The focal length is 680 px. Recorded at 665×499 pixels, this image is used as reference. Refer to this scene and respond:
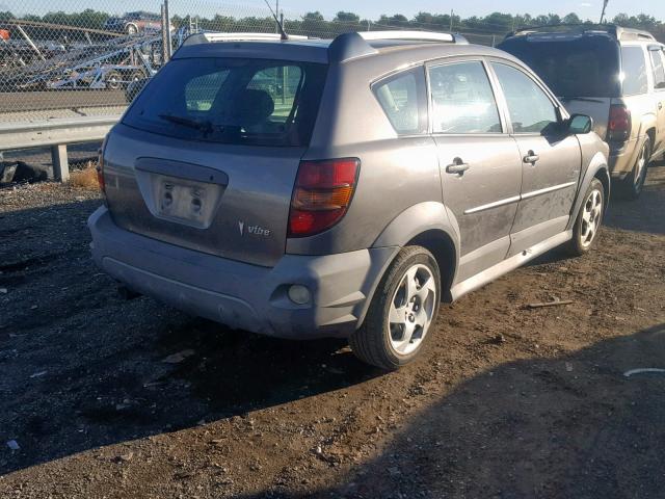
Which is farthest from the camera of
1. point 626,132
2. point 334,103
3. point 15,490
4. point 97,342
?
point 626,132

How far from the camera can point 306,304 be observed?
3.26m

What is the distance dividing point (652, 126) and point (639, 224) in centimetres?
159

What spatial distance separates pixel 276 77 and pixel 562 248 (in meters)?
3.50

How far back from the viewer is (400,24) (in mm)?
19062

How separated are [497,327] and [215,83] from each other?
2.44 m

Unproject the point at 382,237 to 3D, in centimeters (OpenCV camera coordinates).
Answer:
(26, -6, 347)

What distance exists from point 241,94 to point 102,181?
99 centimetres

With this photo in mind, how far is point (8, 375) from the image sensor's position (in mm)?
3783

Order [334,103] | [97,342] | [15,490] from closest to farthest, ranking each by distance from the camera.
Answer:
[15,490] → [334,103] → [97,342]

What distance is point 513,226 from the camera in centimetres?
473

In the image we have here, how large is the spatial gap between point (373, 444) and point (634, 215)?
5783mm

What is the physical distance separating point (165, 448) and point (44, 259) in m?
3.12

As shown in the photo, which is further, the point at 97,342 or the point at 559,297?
the point at 559,297

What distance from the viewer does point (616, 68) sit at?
297 inches

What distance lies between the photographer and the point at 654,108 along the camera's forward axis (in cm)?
834

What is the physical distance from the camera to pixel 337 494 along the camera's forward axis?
2.86 metres

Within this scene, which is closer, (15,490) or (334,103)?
(15,490)

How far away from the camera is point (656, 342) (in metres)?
4.37

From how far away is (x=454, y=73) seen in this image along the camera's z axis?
4230mm

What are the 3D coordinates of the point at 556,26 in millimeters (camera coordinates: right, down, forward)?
(2916, -2902, 8797)

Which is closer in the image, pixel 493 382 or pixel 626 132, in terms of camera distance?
pixel 493 382

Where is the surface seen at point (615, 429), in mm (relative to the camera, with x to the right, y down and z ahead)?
(1414, 900, 3373)
